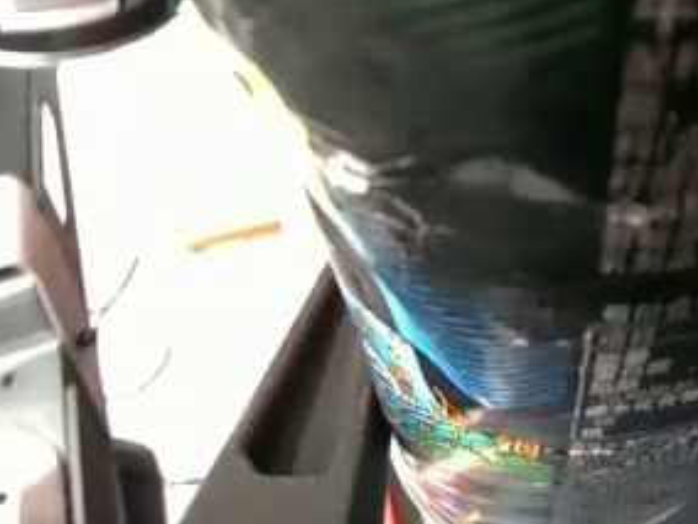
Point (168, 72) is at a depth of 18.7 inches.
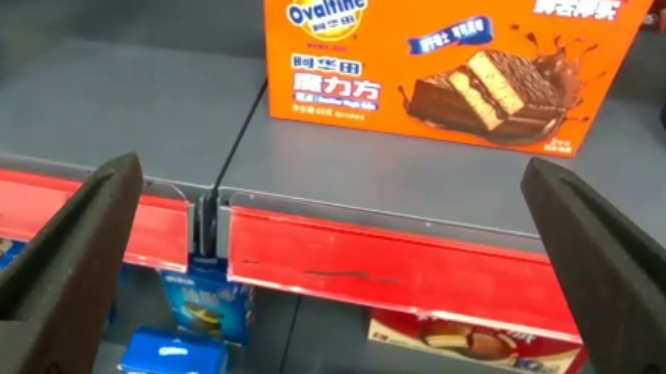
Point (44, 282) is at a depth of 3.1 inches.
